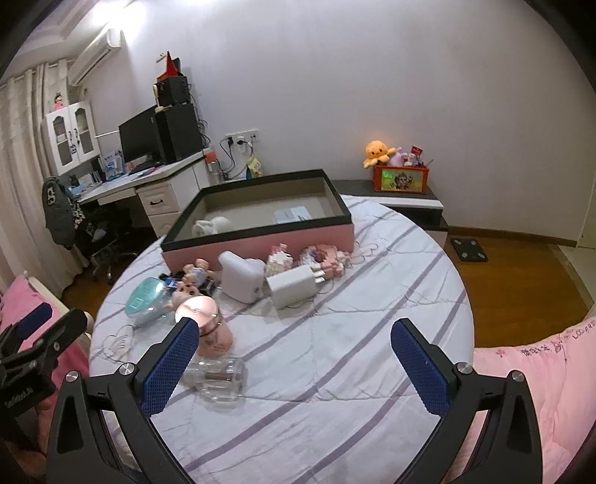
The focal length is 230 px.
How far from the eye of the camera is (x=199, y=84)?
1.167 meters

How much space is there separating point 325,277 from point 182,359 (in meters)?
0.210

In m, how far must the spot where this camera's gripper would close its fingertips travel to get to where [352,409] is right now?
0.103

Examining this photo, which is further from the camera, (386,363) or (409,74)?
(409,74)

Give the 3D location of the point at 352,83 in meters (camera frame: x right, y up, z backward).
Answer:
(0.352, 1.024, -1.051)

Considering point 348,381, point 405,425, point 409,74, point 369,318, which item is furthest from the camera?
point 409,74

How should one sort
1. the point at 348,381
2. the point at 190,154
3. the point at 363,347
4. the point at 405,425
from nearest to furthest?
the point at 405,425 → the point at 348,381 → the point at 363,347 → the point at 190,154

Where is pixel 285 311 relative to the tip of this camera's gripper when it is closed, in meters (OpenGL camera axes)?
(-0.010, -0.026, -0.124)

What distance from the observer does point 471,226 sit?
4.555 feet

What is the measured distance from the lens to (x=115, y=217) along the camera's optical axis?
153.8 cm

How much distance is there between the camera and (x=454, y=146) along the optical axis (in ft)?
3.640

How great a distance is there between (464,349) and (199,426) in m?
0.260

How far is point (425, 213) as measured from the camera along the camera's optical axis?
1.102 meters

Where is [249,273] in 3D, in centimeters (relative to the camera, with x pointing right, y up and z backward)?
(-4.8, -2.0, -25.2)

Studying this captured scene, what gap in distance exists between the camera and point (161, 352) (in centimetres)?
7.5

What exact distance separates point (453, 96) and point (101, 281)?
10.097 feet

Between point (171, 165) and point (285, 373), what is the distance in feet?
4.563

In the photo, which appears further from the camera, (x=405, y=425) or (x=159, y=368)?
(x=405, y=425)

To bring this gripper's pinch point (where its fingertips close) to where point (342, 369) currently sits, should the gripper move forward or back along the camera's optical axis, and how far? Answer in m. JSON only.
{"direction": "forward", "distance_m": 0.055}

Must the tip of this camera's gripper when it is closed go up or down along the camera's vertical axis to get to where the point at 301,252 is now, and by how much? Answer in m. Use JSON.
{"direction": "up", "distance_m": 0.041}

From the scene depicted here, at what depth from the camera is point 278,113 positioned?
4.128 ft

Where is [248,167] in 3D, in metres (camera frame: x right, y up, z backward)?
(-0.274, 0.539, -1.317)

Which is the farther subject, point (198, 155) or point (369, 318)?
point (198, 155)

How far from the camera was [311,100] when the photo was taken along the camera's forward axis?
1169mm

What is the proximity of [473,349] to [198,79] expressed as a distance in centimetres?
184.8

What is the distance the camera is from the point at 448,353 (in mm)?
170

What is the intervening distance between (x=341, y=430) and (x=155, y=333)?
23.3cm
